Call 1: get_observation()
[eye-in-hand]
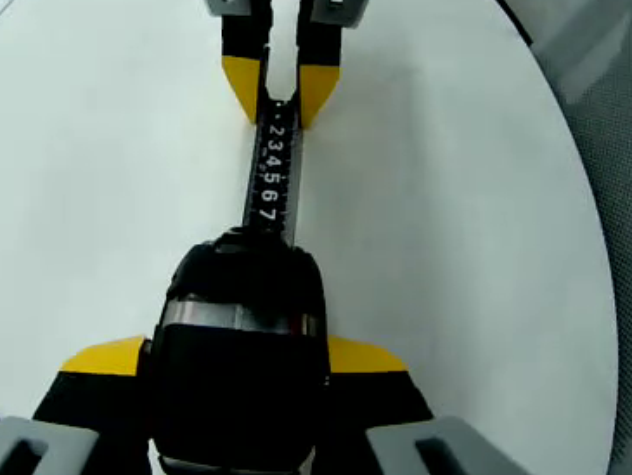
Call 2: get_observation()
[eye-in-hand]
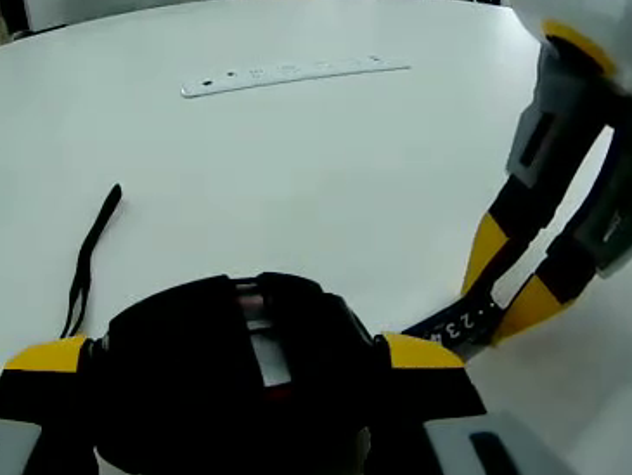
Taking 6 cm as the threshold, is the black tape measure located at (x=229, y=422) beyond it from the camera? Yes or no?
yes
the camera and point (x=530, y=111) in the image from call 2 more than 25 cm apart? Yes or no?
no
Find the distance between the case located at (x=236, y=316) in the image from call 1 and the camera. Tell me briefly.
Approximately 8.3 cm.
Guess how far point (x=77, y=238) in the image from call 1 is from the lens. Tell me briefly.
Looks like 16.0 cm.
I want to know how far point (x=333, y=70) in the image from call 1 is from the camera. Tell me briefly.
I'd estimate 17.5 cm.
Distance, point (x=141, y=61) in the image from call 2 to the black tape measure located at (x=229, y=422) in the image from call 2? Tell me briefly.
My estimate is 49.6 cm.
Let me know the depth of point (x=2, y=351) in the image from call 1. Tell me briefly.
I'd estimate 12.7 cm.
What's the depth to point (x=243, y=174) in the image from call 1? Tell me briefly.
19.2 cm, roughly.
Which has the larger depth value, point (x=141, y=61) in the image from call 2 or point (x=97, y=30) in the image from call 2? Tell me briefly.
Farther: point (x=97, y=30) in the image from call 2
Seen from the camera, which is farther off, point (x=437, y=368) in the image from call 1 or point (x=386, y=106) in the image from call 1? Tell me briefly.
The more distant is point (x=386, y=106) in the image from call 1.
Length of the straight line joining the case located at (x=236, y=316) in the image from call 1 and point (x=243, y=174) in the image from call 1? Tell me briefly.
Best guess: 12.4 cm.
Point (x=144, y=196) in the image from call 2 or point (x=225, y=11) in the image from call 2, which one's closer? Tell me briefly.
Should be point (x=144, y=196) in the image from call 2.
